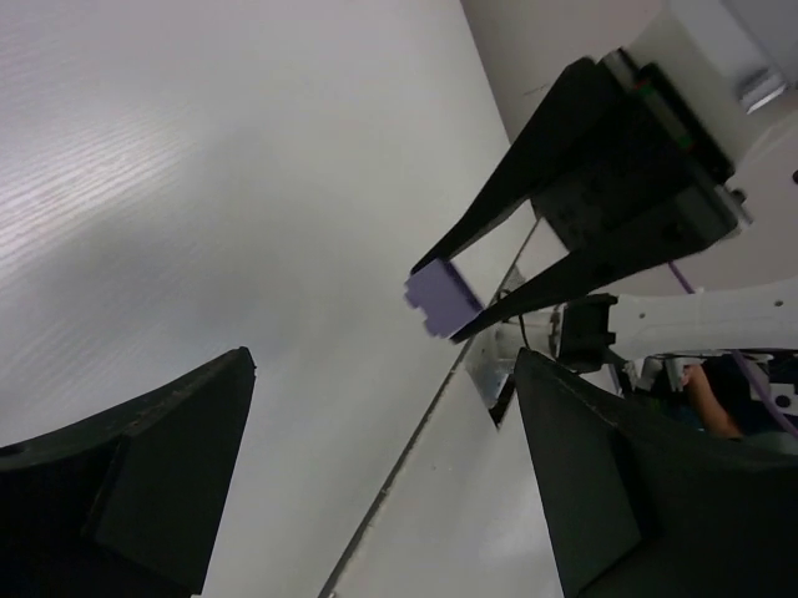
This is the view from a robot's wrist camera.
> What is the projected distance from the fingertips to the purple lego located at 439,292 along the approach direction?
Approximately 64 mm.
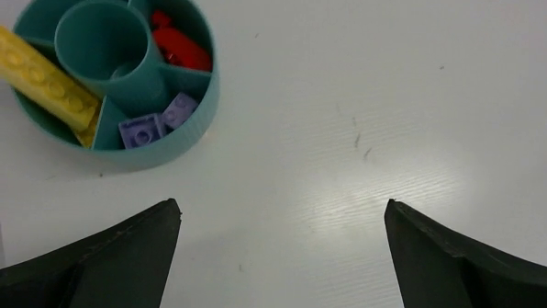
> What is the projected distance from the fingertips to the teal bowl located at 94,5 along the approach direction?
Approximately 168 mm.
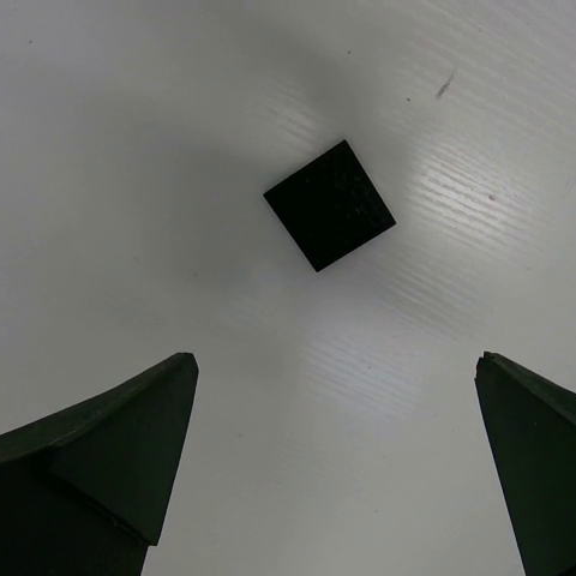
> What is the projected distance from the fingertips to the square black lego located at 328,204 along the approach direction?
Approximately 104 mm.
